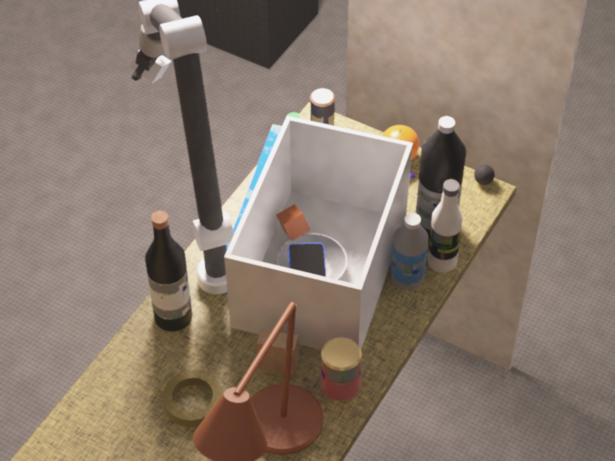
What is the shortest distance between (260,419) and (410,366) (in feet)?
4.23

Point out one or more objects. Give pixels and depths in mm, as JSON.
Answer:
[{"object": "ball", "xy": [484, 174], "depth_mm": 2775}, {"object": "bottle", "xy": [167, 277], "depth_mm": 2432}]

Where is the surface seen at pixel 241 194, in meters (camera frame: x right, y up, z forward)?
(-0.140, 0.076, 2.792)

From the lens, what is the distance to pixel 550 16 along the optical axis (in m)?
2.69

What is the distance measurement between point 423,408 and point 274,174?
1183 millimetres

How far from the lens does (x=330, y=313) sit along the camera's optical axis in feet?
7.98

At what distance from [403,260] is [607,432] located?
122.9 centimetres

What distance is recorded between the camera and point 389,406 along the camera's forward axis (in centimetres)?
356.1

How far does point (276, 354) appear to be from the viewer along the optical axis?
2.46 metres

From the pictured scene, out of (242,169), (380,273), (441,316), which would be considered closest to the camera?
(380,273)

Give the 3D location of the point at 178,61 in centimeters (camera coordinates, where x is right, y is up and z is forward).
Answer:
(-22.3, 29.4, 227.0)

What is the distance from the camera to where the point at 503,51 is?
2830 millimetres

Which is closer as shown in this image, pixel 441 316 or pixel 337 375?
pixel 337 375

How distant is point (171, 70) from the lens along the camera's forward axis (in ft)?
14.50

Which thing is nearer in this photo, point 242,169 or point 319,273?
point 319,273

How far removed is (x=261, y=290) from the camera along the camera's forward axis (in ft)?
8.02

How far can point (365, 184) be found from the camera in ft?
8.86

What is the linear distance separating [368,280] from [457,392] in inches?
49.60
